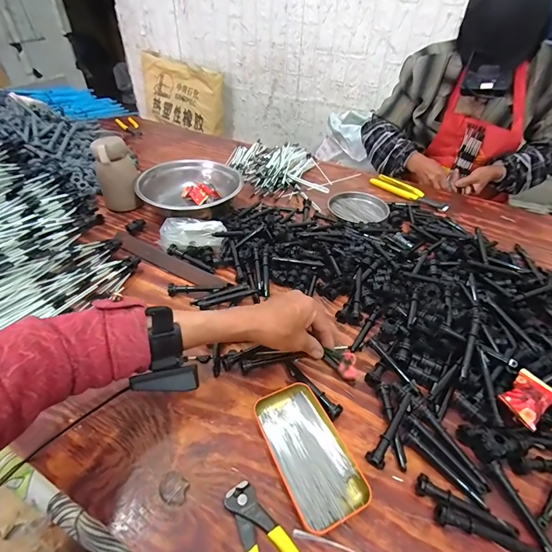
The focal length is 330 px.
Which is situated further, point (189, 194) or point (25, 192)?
point (189, 194)

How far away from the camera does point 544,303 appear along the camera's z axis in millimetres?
529

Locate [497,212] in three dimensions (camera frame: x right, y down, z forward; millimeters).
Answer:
(542, -154, 805)

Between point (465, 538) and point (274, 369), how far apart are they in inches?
10.28

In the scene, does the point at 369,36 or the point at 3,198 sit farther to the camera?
the point at 369,36

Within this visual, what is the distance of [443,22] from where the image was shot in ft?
4.496

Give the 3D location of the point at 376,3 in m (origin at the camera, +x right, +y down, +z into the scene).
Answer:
(0.445, -1.202, 1.452)

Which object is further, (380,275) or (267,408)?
(380,275)

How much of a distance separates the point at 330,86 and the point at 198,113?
0.823 metres

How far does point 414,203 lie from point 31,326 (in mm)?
776

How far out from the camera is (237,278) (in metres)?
0.564

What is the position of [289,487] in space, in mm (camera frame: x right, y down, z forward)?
(14, 218, 339)

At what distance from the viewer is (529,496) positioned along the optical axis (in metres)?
0.353

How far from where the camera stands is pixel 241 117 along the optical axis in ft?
6.835

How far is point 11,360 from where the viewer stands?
269 mm

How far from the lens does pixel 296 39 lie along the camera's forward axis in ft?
5.462

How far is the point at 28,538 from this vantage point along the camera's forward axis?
658 millimetres

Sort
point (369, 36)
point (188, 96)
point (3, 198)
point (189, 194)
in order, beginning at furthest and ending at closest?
point (188, 96)
point (369, 36)
point (189, 194)
point (3, 198)

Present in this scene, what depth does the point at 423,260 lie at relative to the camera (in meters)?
0.592

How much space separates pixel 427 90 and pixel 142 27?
1.909 metres

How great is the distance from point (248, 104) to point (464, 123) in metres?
1.351

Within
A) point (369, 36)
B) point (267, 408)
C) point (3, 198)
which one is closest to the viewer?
point (267, 408)

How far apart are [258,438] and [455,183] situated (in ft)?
3.268
